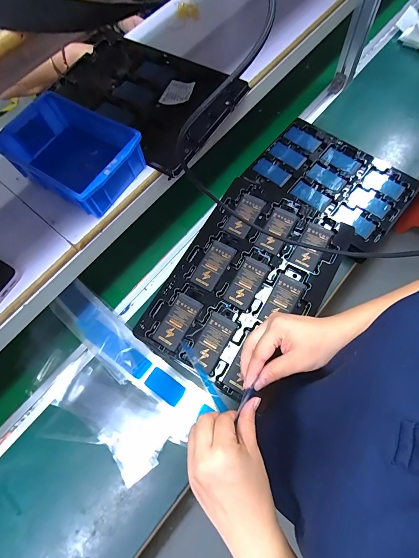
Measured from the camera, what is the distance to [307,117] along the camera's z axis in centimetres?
81.7

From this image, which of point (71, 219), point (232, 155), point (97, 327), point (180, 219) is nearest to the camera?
point (71, 219)

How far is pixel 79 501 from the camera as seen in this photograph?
512mm

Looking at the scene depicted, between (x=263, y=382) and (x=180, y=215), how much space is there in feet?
1.42

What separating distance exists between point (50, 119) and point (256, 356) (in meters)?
0.49

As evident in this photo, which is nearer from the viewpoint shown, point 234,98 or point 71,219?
point 71,219

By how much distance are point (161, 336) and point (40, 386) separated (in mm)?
324

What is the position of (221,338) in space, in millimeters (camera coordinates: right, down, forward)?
(17, 88, 443)

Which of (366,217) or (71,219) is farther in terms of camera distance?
(366,217)

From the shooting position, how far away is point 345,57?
746 millimetres

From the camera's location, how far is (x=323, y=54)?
2.559 ft

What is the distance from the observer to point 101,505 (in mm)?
509

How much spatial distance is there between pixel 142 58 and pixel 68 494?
0.80 meters

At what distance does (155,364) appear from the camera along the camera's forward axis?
577mm

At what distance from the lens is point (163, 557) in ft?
3.39

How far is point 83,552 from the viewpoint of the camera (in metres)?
0.48

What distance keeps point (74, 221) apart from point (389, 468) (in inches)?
18.05

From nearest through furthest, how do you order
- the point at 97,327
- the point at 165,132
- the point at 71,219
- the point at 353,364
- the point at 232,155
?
the point at 353,364, the point at 71,219, the point at 165,132, the point at 97,327, the point at 232,155

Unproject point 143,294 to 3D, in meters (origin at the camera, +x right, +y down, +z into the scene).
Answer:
(-0.142, 0.032, 0.645)

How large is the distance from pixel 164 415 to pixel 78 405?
0.539 ft

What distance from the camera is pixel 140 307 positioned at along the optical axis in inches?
24.78

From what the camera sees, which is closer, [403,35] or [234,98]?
[234,98]

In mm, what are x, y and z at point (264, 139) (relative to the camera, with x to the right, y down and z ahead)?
(147, -369, 793)
